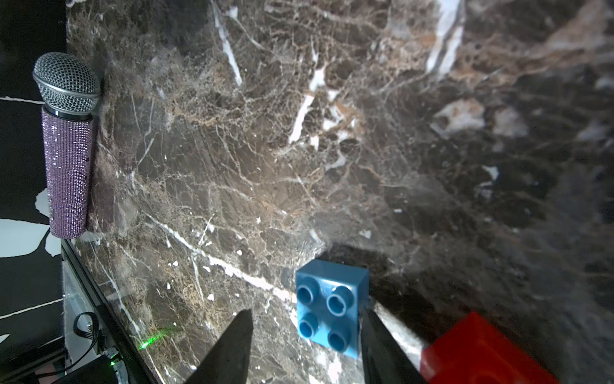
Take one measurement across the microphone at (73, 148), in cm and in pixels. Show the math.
True size ≈ 23.2 cm
Edge pixels: (63, 53), (83, 232)
Size in the image = √((83 − 63)² + (232 − 53)²) = 180 px
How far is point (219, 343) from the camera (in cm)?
7.3
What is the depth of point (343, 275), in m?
0.101
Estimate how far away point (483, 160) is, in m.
0.081
